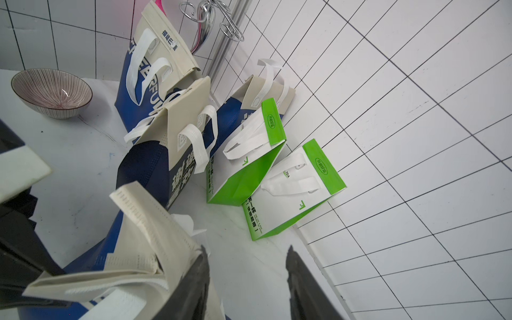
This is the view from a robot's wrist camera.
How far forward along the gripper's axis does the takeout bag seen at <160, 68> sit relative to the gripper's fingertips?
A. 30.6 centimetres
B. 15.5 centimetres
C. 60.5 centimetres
A
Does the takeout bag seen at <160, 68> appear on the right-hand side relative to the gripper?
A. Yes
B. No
B
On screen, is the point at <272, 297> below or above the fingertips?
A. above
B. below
B
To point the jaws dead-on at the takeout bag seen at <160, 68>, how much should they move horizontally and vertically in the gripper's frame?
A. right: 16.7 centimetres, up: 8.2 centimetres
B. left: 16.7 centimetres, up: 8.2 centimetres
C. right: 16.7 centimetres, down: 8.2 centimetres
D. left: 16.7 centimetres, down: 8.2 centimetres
B
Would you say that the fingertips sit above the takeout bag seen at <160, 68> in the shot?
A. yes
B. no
B
